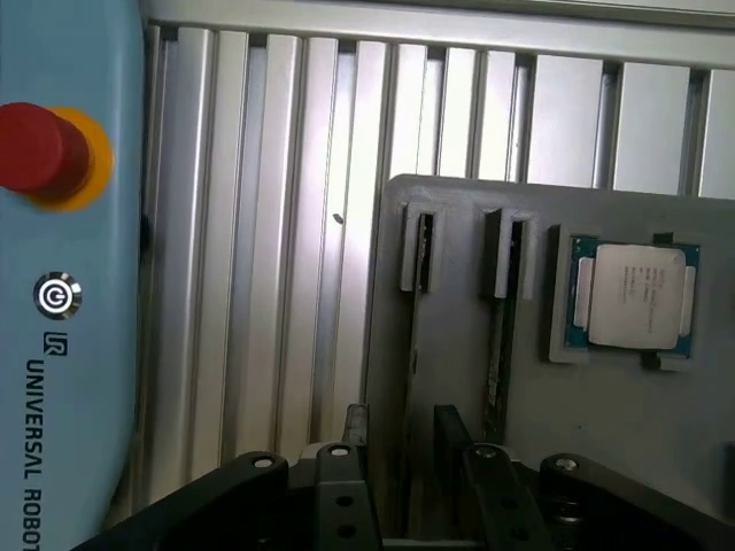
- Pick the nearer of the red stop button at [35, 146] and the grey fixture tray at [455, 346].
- The red stop button
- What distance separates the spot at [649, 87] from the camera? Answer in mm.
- Around 202 mm
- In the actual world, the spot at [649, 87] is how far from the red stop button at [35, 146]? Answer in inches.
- Around 10 in
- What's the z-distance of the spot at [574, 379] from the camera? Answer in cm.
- Around 20 cm
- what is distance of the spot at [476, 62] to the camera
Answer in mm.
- Around 203 mm
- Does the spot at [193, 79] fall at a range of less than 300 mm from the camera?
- Yes
